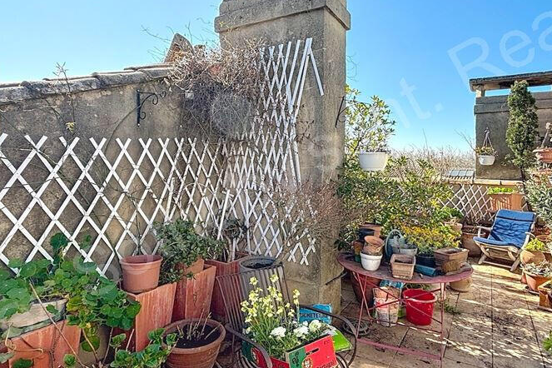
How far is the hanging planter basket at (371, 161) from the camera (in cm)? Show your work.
Opposite edges: (358, 161), (387, 161)
Real size ≈ 28.7 cm
Size in the image = 387 − 358 = 29 px
Focal length ≈ 330 px
Distance = focal length × real size ÷ size in the image = 330 × 28.7 ÷ 29 = 326.6 cm
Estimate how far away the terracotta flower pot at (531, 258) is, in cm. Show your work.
Opposite edges: (520, 258), (545, 255)
Real size ≈ 36.6 cm
Size in the image = √((545 − 520)² + (258 − 255)²) = 25 px
Distance = focal length × real size ÷ size in the image = 330 × 36.6 ÷ 25 = 483.1 cm
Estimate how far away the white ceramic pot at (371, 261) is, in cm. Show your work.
Opposite edges: (359, 257), (382, 257)
Real size ≈ 19.0 cm
Size in the image = 382 − 359 = 23 px
Distance = focal length × real size ÷ size in the image = 330 × 19.0 ÷ 23 = 272.6 cm
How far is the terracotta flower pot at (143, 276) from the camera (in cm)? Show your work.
Opposite edges: (119, 262), (161, 262)
Real size ≈ 31.2 cm
Size in the image = 161 − 119 = 42 px
Distance = focal length × real size ÷ size in the image = 330 × 31.2 ÷ 42 = 245.1 cm
